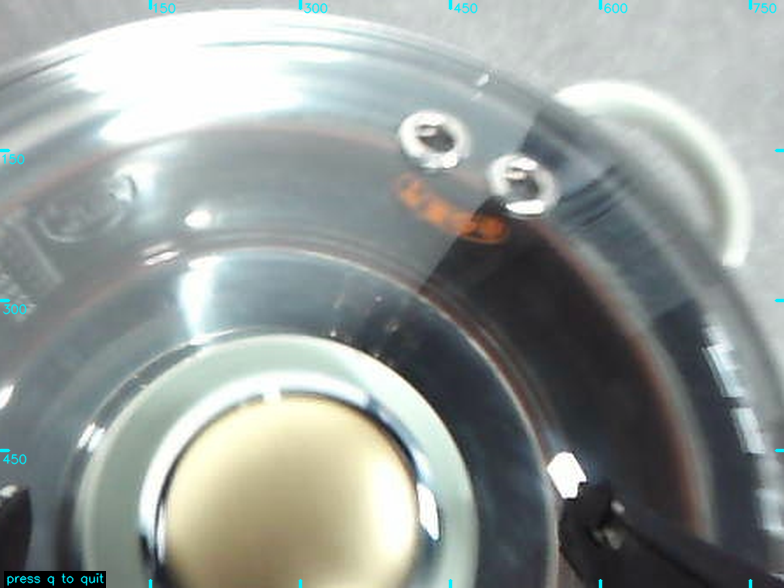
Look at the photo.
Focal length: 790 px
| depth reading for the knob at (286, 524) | 4.9 inches. |
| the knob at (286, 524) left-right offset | 0.1 inches to the left. |
